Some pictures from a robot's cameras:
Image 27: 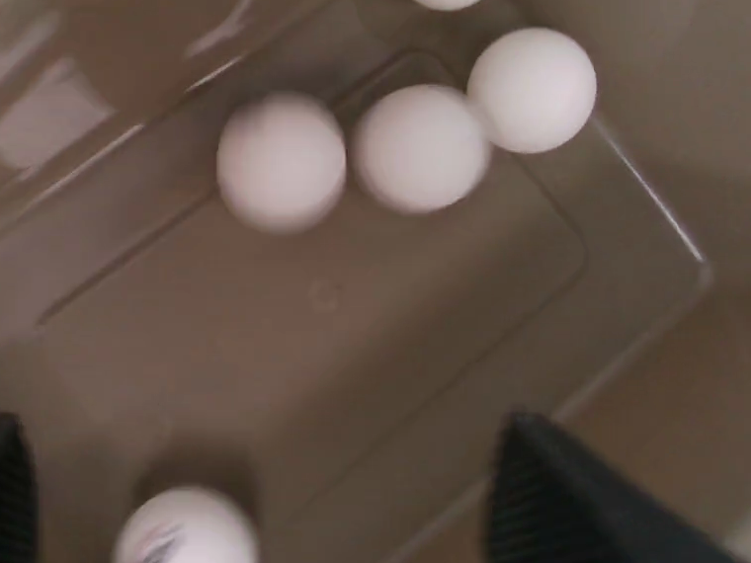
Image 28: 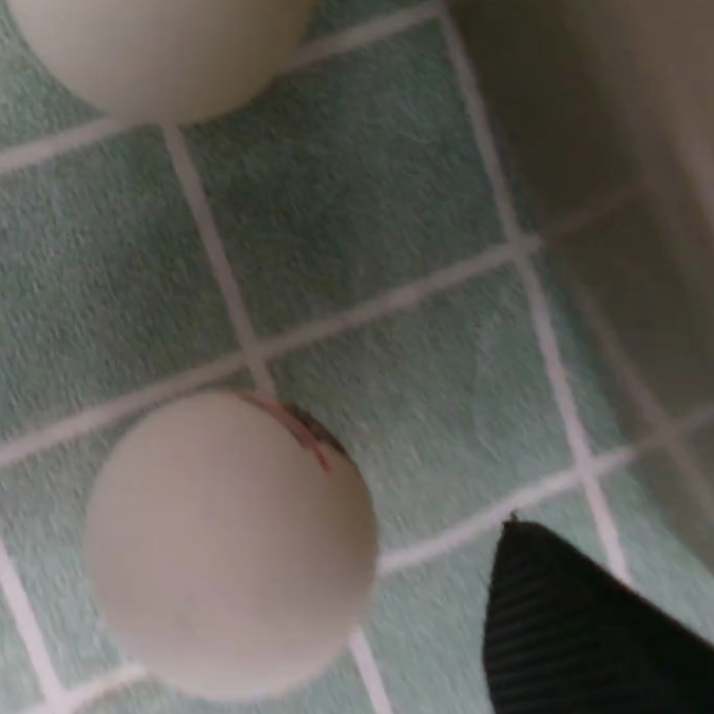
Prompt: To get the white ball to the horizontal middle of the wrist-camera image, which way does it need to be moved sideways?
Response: right

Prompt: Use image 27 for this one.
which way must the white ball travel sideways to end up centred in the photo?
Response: left

